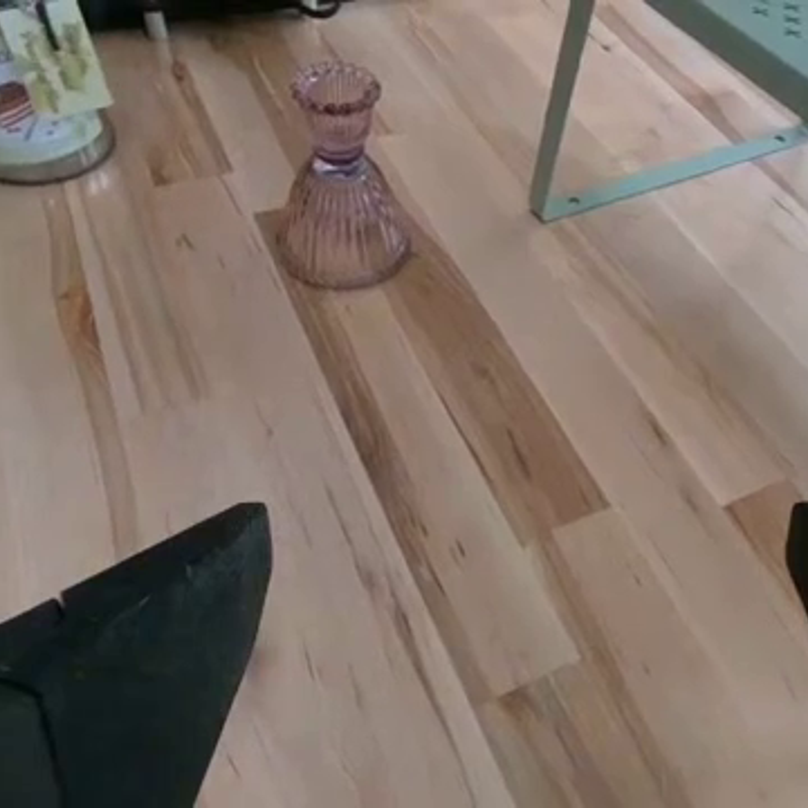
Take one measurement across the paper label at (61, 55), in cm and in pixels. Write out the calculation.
Real span ~ 3.5 cm
Edges: (21, 70), (91, 45)
Span in the image = sqrt((91 - 21)**2 + (70 - 45)**2) = 74 px
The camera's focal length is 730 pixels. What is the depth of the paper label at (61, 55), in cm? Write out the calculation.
Distance from the camera = focal length * real span / span in the image = 730 * 3.5 / 74 = 34.5 cm
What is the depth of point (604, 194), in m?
0.434
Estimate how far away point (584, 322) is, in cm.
36.8
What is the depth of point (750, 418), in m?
0.340
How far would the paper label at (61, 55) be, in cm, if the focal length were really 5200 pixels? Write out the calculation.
Distance from the camera = focal length * real span / span in the image = 5200 * 3.5 / 74 = 245.9 cm
